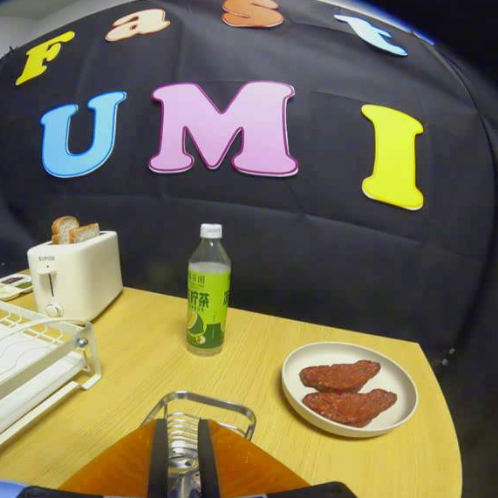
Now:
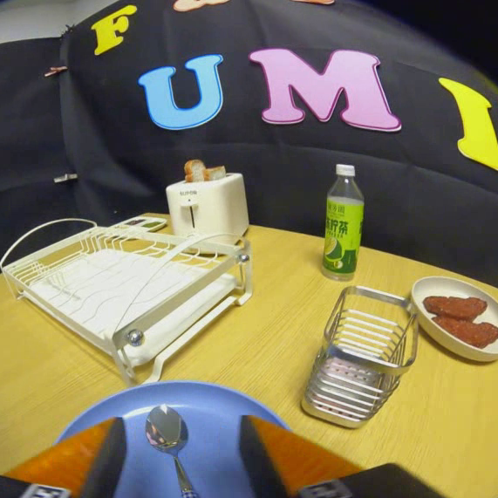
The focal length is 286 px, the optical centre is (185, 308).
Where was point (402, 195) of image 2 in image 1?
[291, 249]
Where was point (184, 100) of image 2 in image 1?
[77, 144]
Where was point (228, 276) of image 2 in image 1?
[76, 356]
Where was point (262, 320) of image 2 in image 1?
[106, 407]
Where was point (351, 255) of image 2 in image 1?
[214, 328]
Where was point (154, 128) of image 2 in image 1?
[44, 174]
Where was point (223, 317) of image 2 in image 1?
[65, 403]
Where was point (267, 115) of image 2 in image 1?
[154, 163]
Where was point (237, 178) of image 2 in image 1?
[109, 237]
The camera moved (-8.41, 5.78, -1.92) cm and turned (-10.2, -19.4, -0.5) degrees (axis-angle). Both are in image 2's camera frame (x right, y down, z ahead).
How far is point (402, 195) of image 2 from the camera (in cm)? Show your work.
Same point in image 1: (291, 249)
Lens distortion: too large to triangulate
Depth by eye ≈ 46.1 cm
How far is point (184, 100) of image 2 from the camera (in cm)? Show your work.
Same point in image 1: (77, 144)
Lens distortion: too large to triangulate
Depth by eye ≈ 61.9 cm
